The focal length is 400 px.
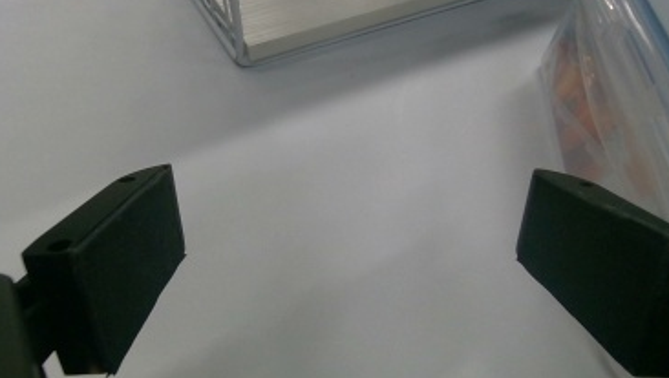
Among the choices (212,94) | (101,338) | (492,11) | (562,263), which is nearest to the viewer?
(101,338)

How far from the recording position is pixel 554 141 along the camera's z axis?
0.656 feet

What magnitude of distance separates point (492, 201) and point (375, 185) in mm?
52

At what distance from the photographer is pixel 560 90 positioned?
8.20 inches

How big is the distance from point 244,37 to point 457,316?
17.2cm

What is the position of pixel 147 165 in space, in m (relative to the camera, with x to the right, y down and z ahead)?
(-0.084, -0.011, 0.176)

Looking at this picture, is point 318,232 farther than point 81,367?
Yes

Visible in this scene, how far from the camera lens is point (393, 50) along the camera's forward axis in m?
0.235

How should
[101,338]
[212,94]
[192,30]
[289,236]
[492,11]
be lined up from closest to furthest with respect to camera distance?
[101,338], [289,236], [212,94], [192,30], [492,11]

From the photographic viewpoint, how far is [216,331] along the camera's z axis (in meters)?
0.135

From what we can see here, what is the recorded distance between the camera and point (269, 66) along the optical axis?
0.220 meters

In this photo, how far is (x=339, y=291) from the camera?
14.6cm

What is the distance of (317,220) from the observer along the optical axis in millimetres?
164

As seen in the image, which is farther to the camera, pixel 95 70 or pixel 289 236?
pixel 95 70

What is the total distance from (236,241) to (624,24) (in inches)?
6.58

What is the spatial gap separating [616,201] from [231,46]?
0.196 m

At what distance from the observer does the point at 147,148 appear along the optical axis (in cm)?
18.1

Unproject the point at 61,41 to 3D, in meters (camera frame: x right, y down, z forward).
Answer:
(-0.158, -0.085, 0.224)

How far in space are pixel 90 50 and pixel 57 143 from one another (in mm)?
71

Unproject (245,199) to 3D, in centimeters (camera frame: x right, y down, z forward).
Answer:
(-3.8, 0.5, 16.8)

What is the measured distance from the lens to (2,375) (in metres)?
0.046

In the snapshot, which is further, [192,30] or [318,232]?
[192,30]

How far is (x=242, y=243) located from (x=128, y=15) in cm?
18.0
